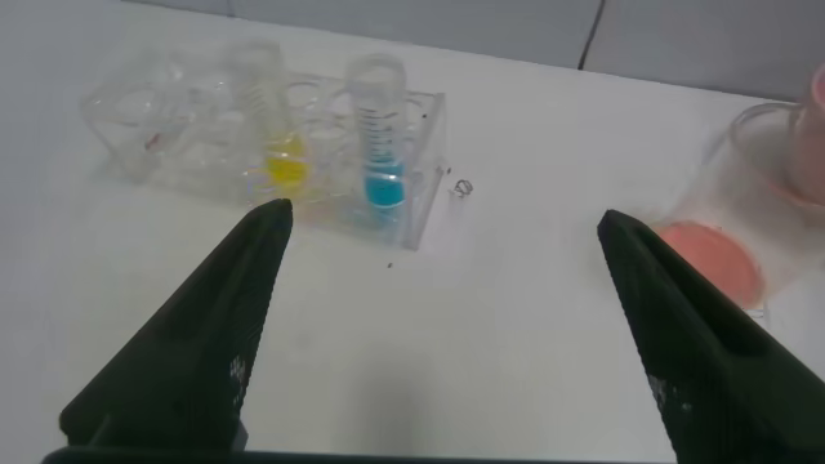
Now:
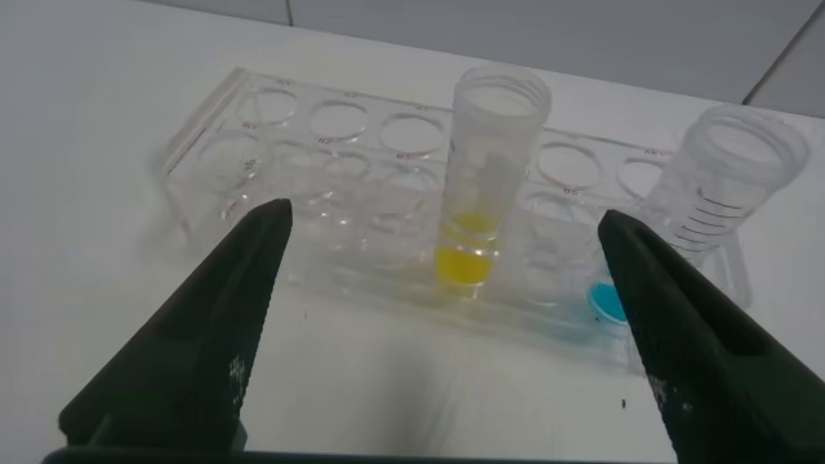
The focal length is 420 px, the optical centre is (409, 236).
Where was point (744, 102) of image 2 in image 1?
[579, 67]
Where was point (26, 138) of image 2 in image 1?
[23, 101]
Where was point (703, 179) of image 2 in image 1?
[366, 98]
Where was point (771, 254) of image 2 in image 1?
[550, 179]
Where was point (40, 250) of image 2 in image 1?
[26, 172]
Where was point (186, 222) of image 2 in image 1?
[125, 155]
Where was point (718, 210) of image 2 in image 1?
[380, 118]
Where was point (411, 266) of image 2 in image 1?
[268, 181]
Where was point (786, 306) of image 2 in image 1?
[545, 213]
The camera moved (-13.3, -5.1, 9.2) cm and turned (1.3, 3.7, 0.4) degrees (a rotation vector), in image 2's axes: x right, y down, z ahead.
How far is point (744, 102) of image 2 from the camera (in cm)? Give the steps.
In image 1: (579, 67)
Lens distortion: small
Without the rotation = (579, 67) rotated by (-1.3, -3.7, -0.4) degrees = (546, 81)
Parallax in x = 546 - 744 = -198 px
Pixels from centre = 546 - 409 = 137 px
Depth = (focal length · move right - pixels from centre · move ahead) / parallax = (420 · (-13.3) - 137 · 9.2) / (-198) = (-5586 - 1260.4) / (-198) = -6846.4 / (-198) = 34.6 cm
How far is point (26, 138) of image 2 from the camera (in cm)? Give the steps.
In image 1: (23, 101)
Lens distortion: small
Without the rotation = (23, 101) rotated by (-1.3, -3.7, -0.4) degrees = (-28, 106)
Parallax in x = -28 - 26 = -54 px
Pixels from centre = -28 - 409 = -437 px
Depth = (focal length · move right - pixels from centre · move ahead) / parallax = (420 · (-13.3) - (-437) · 9.2) / (-54) = (-5586 - (-4020.4)) / (-54) = -1565.6 / (-54) = 29.0 cm
